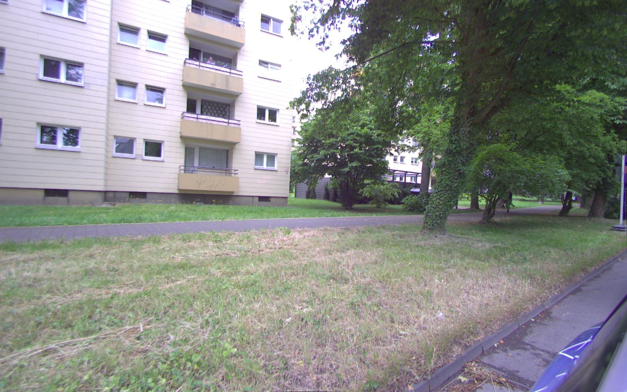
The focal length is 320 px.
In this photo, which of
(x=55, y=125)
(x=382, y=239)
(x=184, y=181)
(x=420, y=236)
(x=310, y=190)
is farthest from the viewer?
(x=310, y=190)

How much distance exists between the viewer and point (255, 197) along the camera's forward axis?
1912 cm

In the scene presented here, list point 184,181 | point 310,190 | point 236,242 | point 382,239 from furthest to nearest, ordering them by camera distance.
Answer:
point 310,190 > point 184,181 > point 382,239 > point 236,242

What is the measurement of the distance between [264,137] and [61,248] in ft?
47.4

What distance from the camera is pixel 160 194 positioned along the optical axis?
54.5ft

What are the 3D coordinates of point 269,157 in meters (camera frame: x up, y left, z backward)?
(2.07, 2.46, -20.01)

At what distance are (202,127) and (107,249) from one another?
12283mm

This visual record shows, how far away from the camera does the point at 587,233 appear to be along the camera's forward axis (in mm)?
11517

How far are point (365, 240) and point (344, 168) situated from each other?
9379 millimetres

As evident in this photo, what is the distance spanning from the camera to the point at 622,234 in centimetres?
1110

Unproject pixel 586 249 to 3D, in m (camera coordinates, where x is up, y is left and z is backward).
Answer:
(-1.34, -6.76, -7.89)

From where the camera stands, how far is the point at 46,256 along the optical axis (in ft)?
15.5

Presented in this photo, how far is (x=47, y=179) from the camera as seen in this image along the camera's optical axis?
519 inches

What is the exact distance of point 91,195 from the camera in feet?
45.8

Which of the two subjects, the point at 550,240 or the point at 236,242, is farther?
the point at 550,240

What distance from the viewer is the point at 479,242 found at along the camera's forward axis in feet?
25.9

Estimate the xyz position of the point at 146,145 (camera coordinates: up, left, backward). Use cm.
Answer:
(257, 937, -1864)

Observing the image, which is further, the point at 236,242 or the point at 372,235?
the point at 372,235

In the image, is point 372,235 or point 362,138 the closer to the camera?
point 372,235

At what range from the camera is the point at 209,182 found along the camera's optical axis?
1700 cm

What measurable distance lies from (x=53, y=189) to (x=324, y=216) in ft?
37.0

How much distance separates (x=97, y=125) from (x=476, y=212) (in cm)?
2047

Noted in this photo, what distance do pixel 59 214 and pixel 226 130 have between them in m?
9.01
